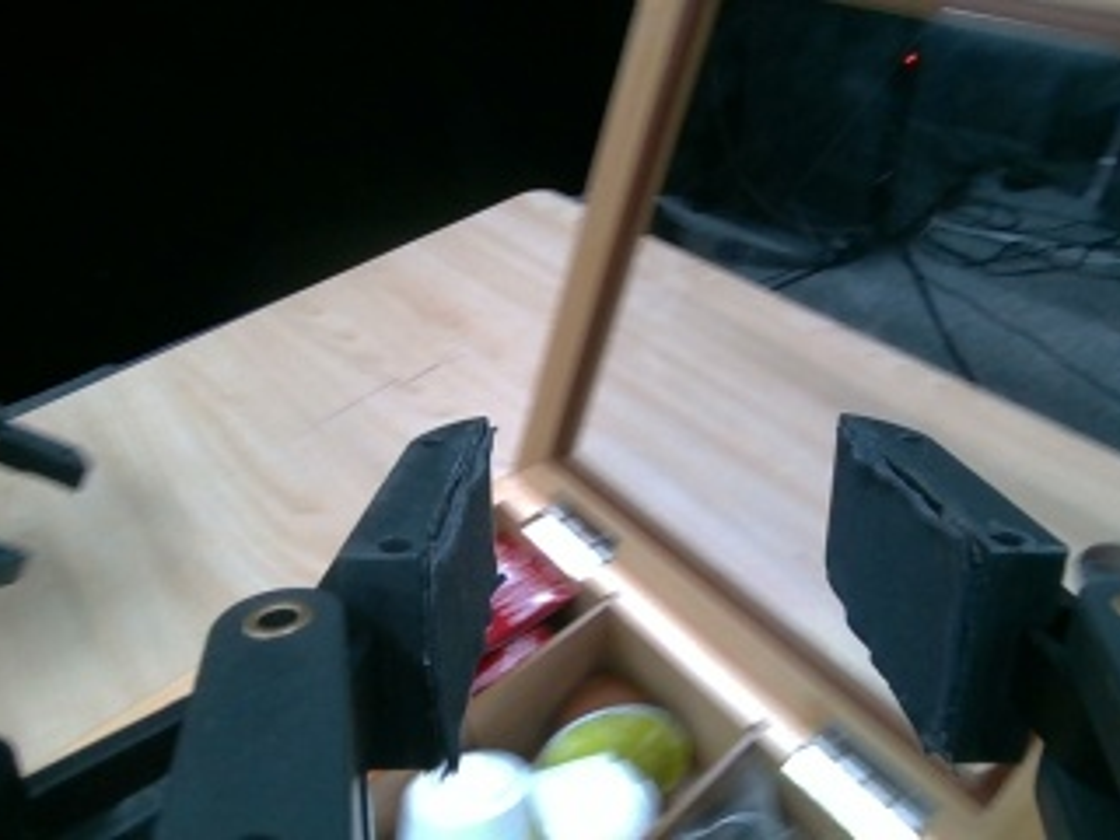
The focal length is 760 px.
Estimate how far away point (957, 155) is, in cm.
187.1
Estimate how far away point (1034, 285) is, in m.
1.65
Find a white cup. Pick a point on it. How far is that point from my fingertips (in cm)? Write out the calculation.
Where the fingertips would meet: at (657, 464), depth: about 11.2 cm
White cup: at (460, 806), depth: about 22.8 cm
Forward = object depth - fingertip depth = 22.8 - 11.2 = 11.6 cm
Right of the fingertips: about -5.0 cm
Down from the fingertips: about 11.0 cm
Straight-line distance = sqrt(forward^2 + right^2 + down^2) = sqrt(11.6^2 + (-5.0)^2 + 11.0^2) = 16.7 cm
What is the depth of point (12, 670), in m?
0.36
